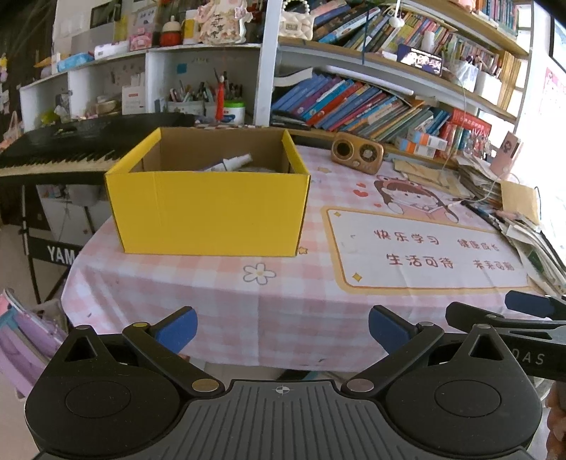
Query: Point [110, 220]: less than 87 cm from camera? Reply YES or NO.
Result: YES
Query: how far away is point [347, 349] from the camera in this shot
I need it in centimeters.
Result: ~36.4 cm
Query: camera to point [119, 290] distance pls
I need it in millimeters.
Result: ~310 mm
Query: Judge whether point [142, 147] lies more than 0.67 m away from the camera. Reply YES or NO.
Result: NO
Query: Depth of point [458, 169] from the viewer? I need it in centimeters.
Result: ~78.0 cm
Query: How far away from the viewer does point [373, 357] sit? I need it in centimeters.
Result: ~38.2 cm
